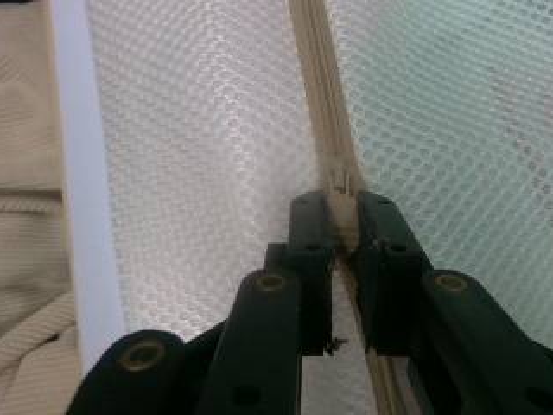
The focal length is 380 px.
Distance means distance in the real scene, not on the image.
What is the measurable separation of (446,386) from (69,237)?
0.420ft

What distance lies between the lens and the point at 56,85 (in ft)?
0.485

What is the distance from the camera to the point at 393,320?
0.240ft

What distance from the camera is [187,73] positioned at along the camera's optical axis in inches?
5.62

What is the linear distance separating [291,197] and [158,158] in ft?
0.168

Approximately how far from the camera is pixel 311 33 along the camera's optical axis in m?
0.140

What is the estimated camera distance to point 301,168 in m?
0.125

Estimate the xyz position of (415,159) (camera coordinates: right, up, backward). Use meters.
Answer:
(0.050, 0.017, -0.132)

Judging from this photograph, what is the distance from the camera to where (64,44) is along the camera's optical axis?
149mm

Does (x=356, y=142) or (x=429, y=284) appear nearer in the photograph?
(x=429, y=284)

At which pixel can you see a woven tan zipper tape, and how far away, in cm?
(322, 104), 13.3 cm

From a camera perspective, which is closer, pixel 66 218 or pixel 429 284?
pixel 429 284

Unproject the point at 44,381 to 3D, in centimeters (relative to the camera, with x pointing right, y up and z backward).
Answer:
(-11.3, -8.5, -19.1)

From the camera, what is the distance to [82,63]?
0.485 feet

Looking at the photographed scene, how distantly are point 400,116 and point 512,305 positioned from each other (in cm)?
7.6

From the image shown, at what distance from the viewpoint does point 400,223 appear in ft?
0.272

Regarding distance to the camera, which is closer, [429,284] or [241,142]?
[429,284]

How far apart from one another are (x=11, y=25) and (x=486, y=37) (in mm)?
246
